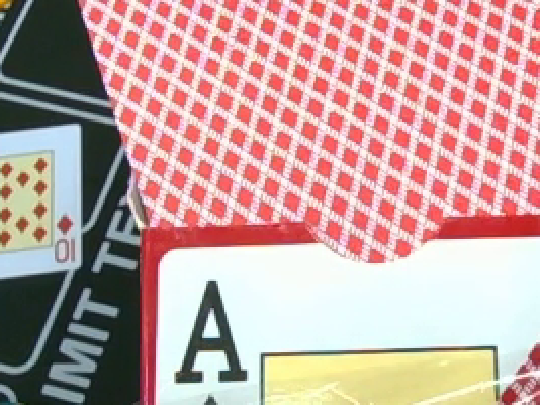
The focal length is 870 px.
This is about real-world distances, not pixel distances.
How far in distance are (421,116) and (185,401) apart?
0.050 m

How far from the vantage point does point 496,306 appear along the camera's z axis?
0.110 meters

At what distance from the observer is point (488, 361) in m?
0.108

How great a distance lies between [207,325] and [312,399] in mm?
17

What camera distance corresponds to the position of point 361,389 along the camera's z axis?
0.110m

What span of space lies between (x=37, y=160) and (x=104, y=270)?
79mm

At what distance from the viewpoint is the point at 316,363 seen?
0.369 ft

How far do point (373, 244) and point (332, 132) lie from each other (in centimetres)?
1.7

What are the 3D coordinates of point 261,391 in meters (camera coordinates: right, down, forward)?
(-0.001, 0.024, 0.113)

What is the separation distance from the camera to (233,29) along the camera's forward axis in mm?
131

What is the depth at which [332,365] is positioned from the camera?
0.112m

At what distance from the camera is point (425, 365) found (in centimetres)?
11.0

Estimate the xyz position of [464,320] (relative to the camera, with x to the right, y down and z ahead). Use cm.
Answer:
(2.5, 1.5, 11.0)

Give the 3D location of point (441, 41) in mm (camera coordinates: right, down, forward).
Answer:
(25, -23, 125)

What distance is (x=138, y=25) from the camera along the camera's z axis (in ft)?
0.442

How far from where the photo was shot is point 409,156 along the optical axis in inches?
4.72
